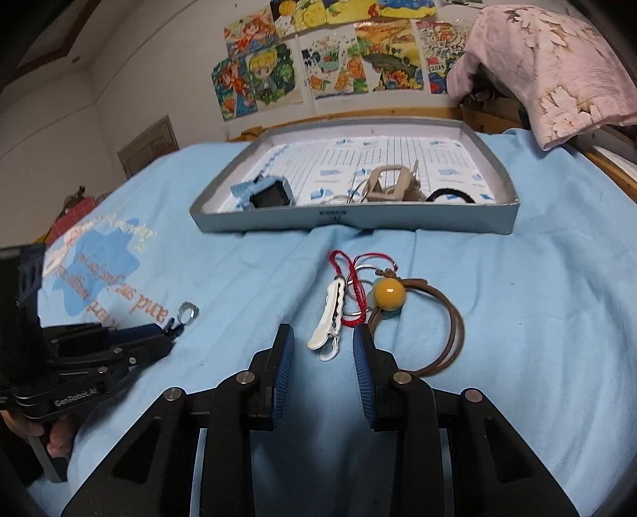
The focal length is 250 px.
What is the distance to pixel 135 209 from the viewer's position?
0.330 meters

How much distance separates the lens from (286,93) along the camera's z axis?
0.967m

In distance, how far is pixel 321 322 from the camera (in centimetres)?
13.0

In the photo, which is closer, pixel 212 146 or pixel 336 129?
pixel 336 129

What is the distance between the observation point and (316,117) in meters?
1.008

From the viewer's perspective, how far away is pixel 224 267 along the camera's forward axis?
0.684ft

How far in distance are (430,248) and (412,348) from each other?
8.1cm

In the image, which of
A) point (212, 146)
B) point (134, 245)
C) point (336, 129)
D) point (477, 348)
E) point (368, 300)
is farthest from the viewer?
point (212, 146)

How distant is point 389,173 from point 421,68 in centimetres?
93.7

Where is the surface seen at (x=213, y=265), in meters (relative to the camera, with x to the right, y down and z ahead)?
(-0.101, -0.002, 0.217)

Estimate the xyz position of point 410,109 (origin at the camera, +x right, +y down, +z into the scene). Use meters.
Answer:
(0.384, -0.678, 0.836)

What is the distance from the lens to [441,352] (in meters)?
0.098

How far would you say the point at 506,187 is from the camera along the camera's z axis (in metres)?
0.173

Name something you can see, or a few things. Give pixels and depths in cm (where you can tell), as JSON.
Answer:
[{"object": "white hair clip", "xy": [330, 322], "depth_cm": 12.7}, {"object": "thin metal ring", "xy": [366, 266]}, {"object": "pink cloth", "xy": [550, 68]}, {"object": "brown hoop", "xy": [450, 342]}, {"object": "shallow grey tray", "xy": [358, 221], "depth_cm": 20.0}, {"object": "black hair tie", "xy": [452, 196]}]

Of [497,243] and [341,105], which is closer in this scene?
[497,243]

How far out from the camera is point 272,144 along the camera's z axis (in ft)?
1.344

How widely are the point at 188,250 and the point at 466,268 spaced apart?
0.883 feet

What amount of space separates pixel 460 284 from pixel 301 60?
1220 millimetres
